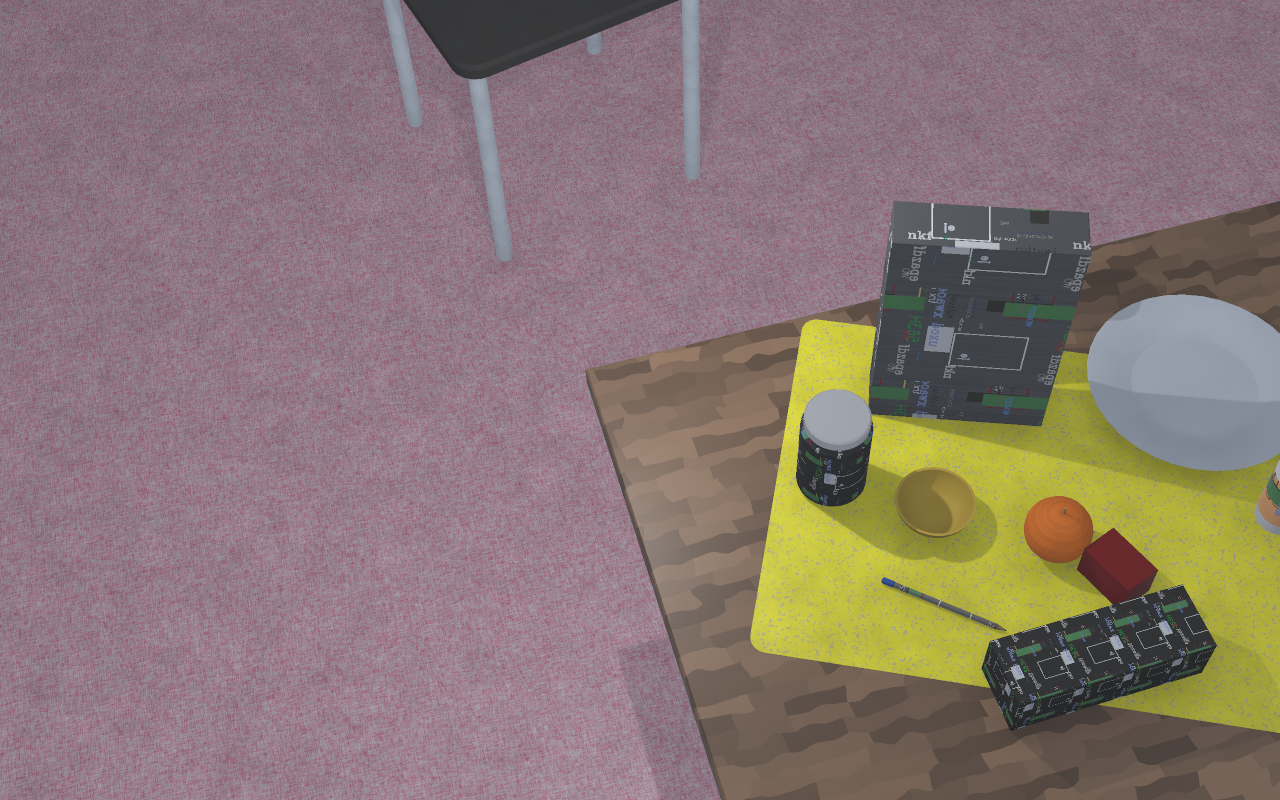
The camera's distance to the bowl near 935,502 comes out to 179 centimetres.
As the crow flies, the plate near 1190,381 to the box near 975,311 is 34 centimetres.
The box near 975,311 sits 169 centimetres from the camera.
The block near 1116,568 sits 169 centimetres from the camera.
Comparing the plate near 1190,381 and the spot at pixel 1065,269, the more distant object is the plate near 1190,381.
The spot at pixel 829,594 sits 173 centimetres from the camera.
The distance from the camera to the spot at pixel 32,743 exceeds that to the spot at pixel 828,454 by 67 centimetres.
